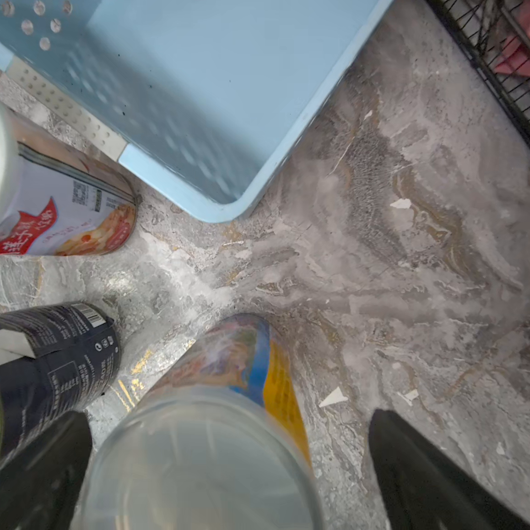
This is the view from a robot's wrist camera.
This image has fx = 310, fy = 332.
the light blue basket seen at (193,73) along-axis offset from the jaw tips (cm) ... 20
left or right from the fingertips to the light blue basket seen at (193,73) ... left
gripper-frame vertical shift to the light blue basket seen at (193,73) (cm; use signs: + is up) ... 10
